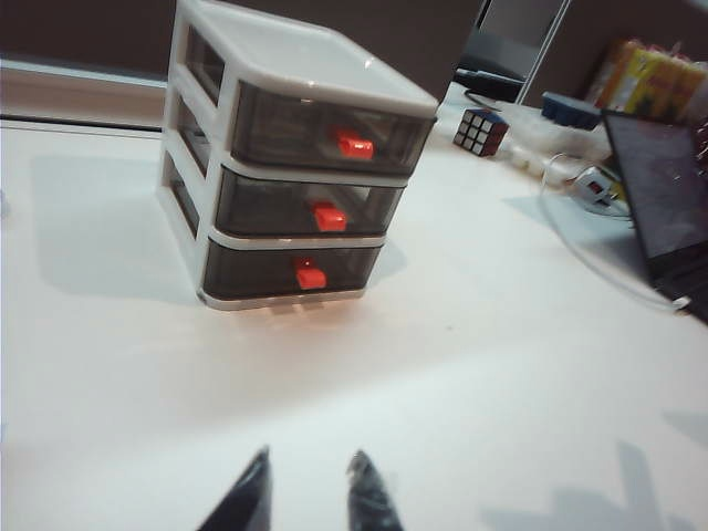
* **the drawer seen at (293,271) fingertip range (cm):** 26
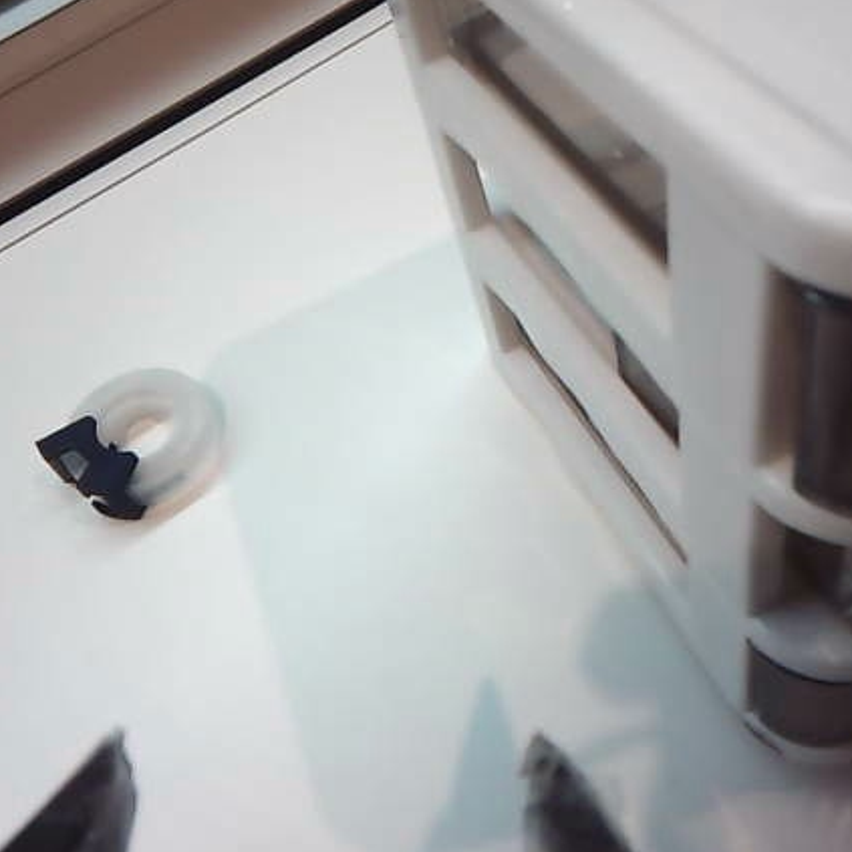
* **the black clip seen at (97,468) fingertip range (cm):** 22
